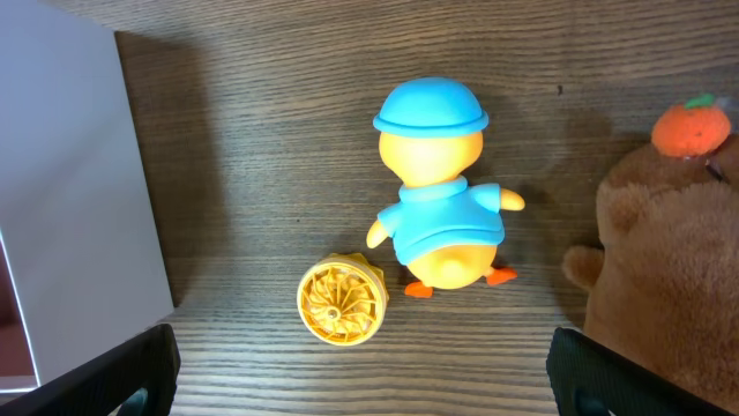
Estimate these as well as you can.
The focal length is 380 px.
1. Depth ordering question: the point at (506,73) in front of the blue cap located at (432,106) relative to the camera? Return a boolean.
False
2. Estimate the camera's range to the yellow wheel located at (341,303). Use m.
0.208 m.
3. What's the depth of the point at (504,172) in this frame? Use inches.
8.1 in.
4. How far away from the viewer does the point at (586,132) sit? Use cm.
19.5 cm.
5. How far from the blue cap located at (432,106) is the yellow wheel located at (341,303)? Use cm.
11.5 cm.
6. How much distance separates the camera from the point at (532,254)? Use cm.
20.9 cm.
